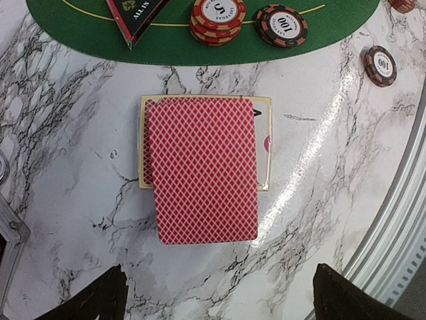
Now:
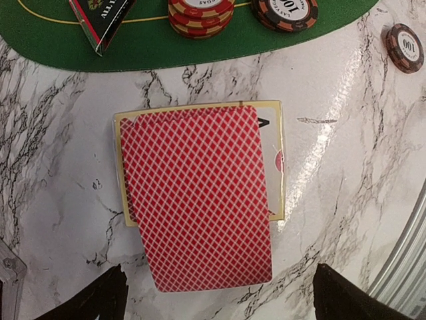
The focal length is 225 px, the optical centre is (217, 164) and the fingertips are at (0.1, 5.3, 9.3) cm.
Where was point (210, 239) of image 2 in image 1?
[207, 201]
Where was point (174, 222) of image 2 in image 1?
[180, 185]
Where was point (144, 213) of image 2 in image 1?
[157, 176]
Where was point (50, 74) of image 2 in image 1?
[82, 58]
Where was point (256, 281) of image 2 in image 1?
[244, 238]
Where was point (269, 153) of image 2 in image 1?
[259, 136]
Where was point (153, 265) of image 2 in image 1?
[161, 218]
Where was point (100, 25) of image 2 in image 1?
[132, 24]
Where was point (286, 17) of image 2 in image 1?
[281, 35]
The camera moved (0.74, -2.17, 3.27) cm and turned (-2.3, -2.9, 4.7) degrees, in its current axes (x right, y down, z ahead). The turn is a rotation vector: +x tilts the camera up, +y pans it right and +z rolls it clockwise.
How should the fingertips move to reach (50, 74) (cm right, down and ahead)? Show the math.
Same point in image 1: (82, 58)
Lens distortion: too large to triangulate
Depth ≈ 12.8 cm
Right of the camera ≈ -12.5 cm
Down from the camera ≈ -6.8 cm
Offset = (right, down, depth) - fingertips = (-12.5, -6.8, 12.8) - (0.1, 5.3, 9.3) = (-12.6, -12.1, 3.5) cm
Between the fingers? no
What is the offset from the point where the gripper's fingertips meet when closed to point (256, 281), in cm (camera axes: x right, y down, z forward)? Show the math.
Same point in image 1: (244, 238)
Lens distortion: too large to triangulate
Depth ≈ 10.6 cm
Right of the camera ≈ 2.1 cm
Down from the camera ≈ 6.1 cm
Offset = (right, down, depth) - fingertips = (2.1, 6.1, 10.6) - (0.1, 5.3, 9.3) = (2.0, 0.8, 1.3) cm
Between the fingers? maybe
